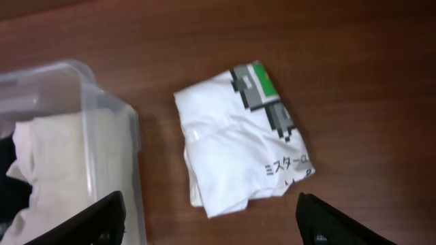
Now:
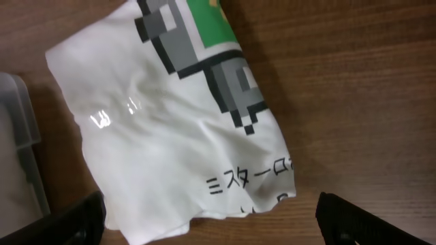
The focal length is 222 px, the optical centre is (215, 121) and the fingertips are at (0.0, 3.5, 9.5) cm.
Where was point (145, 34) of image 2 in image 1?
[236, 88]
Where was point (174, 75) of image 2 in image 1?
[248, 109]
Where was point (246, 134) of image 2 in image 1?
[285, 141]
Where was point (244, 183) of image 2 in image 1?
[287, 165]
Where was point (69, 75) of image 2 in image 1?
[188, 106]
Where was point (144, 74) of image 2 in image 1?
[233, 108]
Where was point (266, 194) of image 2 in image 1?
[300, 170]
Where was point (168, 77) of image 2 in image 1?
[245, 110]
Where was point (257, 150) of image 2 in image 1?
[292, 149]
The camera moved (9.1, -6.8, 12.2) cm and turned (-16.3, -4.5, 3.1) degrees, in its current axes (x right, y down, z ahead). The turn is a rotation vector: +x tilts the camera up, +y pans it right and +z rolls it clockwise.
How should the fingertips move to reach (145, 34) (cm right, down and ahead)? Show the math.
Match in image 1: (236, 88)
Lens distortion: small
Corrected for the turn = (236, 88) rotated by (16.3, 4.5, -3.1) degrees = (253, 16)
Disparity in x = 253 - 145 = 108 px
Pixels from centre = 253 - 215 = 38 px
Depth = (focal length · move right - pixels from centre · move ahead) / disparity = (222 · 9.1 - 38 · 12.2) / 108 = (2020.2 - 463.6) / 108 = 1556.6 / 108 = 14.4 cm
Right of the camera = (x - centre x) · depth / focal length = (145 - 215) · 14.4 / 222 = -4.5 cm
Down from the camera = (y - centre y) · depth / focal length = (34 - 121) · 14.4 / 222 = -5.6 cm
From the fingertips = (right, down, depth) - fingertips = (-4.5, -5.6, 14.4) - (0.0, 3.5, 9.5) = (-4.5, -9.1, 4.9) cm
Between the fingers? no
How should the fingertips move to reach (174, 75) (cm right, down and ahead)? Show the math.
Match in image 1: (248, 109)
Lens distortion: small
Corrected for the turn = (248, 109) rotated by (16.3, 4.5, -3.1) degrees = (266, 40)
Disparity in x = 266 - 174 = 92 px
Pixels from centre = 266 - 215 = 51 px
Depth = (focal length · move right - pixels from centre · move ahead) / disparity = (222 · 9.1 - 51 · 12.2) / 92 = (2020.2 - 622.2) / 92 = 1398 / 92 = 15.2 cm
Right of the camera = (x - centre x) · depth / focal length = (174 - 215) · 15.2 / 222 = -2.8 cm
Down from the camera = (y - centre y) · depth / focal length = (75 - 121) · 15.2 / 222 = -3.1 cm
From the fingertips = (right, down, depth) - fingertips = (-2.8, -3.1, 15.2) - (0.0, 3.5, 9.5) = (-2.8, -6.6, 5.7) cm
Between the fingers? no
